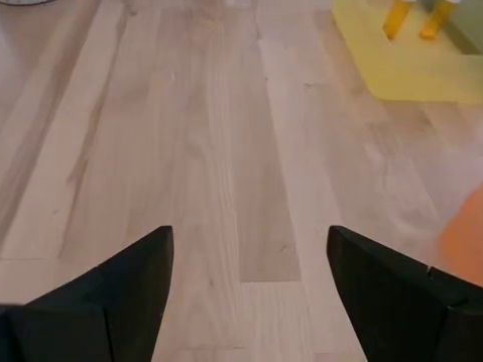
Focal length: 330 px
Input: Sideways, where's the yellow bin @ 466,68 compared to the fingertips?
Output: That's 26.2 centimeters to the right.
Input: how far away is the yellow bin @ 466,68 from the camera in this shot
Output: Roughly 35.7 centimeters from the viewpoint.
Input: Quick one: in the hand's frame, is the yellow bin @ 466,68 up or down from the tool line, and how far?
Output: The yellow bin @ 466,68 is 4.8 centimeters up.
